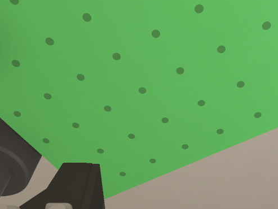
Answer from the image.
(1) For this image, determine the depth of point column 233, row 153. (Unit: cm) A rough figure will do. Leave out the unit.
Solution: 146
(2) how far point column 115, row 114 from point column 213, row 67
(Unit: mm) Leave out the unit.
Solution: 116
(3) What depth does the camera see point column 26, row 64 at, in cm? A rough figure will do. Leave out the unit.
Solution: 32
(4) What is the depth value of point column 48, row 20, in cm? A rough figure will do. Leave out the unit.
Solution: 29
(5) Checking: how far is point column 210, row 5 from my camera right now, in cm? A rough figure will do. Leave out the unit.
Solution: 27
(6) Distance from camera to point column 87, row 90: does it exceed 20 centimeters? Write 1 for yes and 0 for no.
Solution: 1
